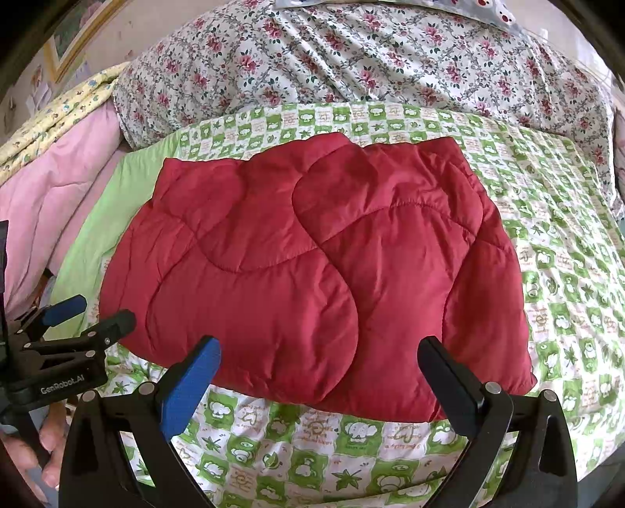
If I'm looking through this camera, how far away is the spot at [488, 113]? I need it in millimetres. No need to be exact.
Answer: 391
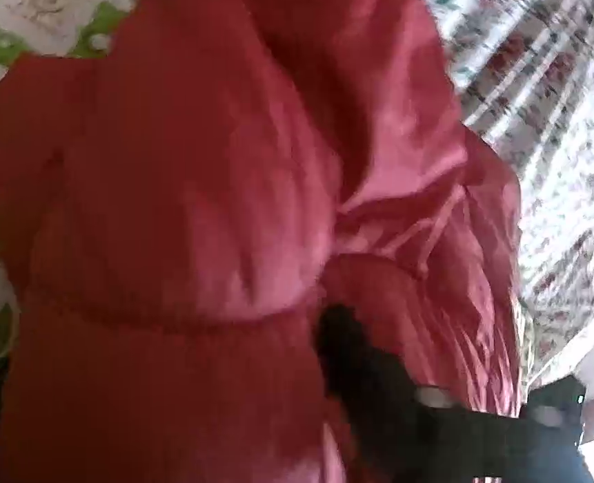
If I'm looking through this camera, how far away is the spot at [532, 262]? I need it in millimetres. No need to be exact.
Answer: 769
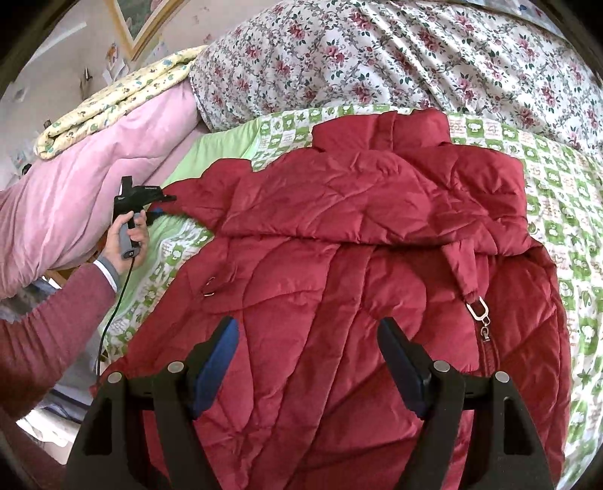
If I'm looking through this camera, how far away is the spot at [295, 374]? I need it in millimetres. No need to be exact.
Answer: 190
